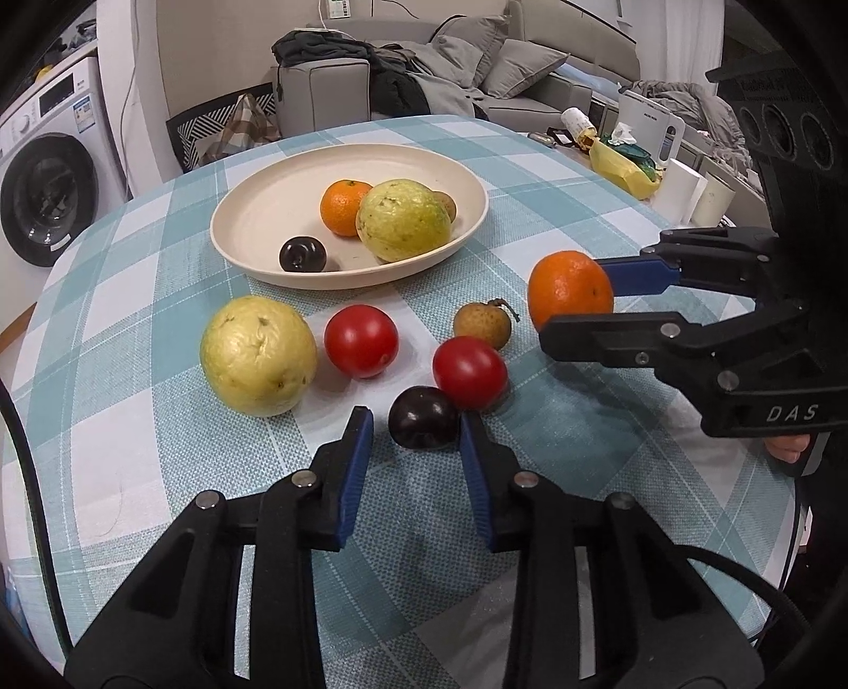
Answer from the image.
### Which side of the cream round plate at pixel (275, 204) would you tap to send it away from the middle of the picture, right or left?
right

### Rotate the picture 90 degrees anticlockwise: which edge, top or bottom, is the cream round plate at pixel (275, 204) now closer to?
bottom

